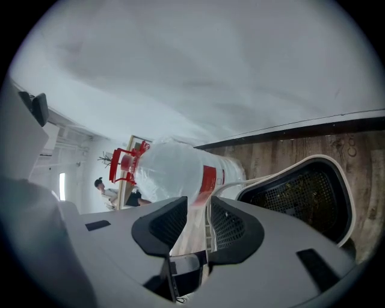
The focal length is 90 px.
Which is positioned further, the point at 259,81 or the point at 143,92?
the point at 143,92

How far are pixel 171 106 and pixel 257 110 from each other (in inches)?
10.80

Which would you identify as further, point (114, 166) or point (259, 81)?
point (114, 166)

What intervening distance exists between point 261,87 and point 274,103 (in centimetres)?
6.0

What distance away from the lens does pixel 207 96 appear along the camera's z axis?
215 mm

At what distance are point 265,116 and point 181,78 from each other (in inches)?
9.68

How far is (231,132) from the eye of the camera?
0.386 m

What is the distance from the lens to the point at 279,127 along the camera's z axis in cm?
22.8

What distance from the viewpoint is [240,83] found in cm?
14.9

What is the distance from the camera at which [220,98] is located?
0.209 meters

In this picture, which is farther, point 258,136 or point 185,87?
point 258,136

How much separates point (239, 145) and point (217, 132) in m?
0.146

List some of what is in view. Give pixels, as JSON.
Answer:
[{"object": "container", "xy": [301, 199]}]

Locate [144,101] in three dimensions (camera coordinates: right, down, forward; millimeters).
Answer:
(-192, -191, 288)

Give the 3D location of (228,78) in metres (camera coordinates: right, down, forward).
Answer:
(0.065, -0.147, 0.146)

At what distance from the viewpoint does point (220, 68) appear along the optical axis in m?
0.129

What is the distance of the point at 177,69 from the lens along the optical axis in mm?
149

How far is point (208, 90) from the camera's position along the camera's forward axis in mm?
193
